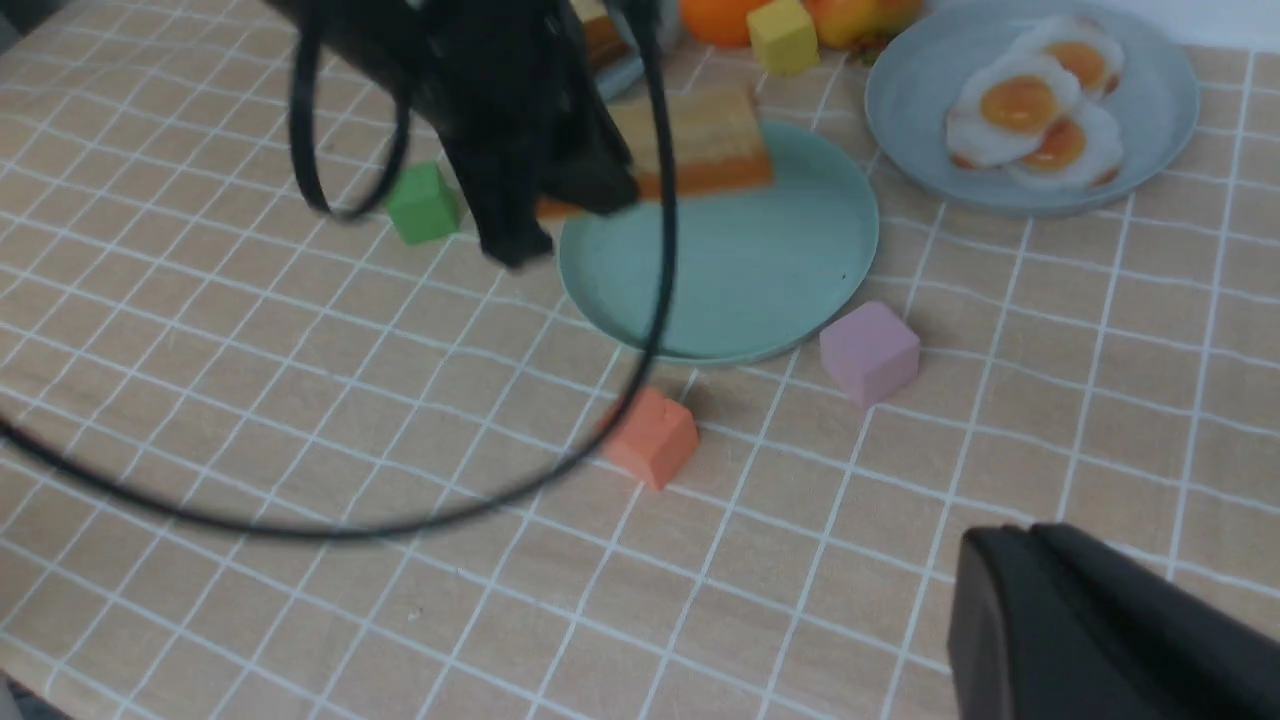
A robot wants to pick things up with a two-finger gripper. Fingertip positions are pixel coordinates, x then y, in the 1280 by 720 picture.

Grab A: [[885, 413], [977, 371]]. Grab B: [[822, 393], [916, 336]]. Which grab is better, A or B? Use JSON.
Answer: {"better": "B", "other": "slips"}

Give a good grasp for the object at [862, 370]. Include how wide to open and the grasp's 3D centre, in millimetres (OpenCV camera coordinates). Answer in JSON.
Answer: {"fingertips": [[810, 397], [926, 331]], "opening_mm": 71, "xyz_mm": [109, -6, 471]}

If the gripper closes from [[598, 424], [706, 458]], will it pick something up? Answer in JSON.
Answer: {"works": true}

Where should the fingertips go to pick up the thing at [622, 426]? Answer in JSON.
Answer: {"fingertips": [[604, 400], [701, 475]]}

